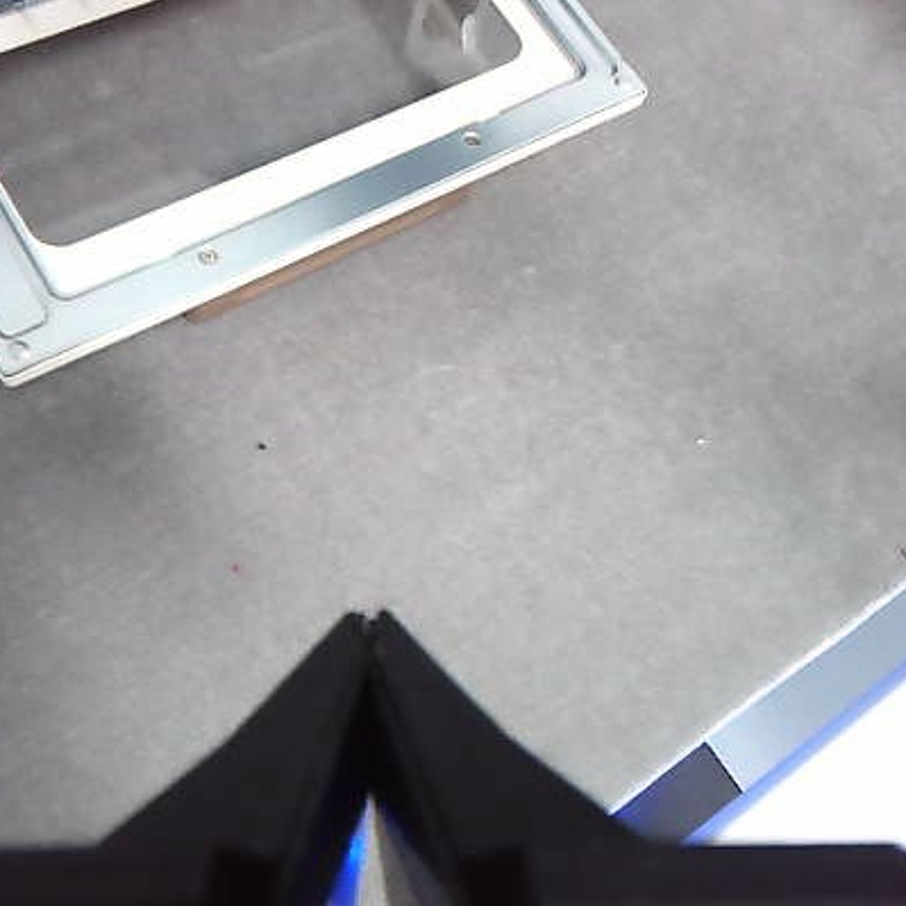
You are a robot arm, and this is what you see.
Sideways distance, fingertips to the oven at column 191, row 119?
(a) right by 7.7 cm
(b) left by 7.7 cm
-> b
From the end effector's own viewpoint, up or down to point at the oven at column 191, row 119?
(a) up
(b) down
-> a
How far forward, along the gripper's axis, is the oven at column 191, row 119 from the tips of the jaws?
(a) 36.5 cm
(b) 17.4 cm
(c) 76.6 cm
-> a
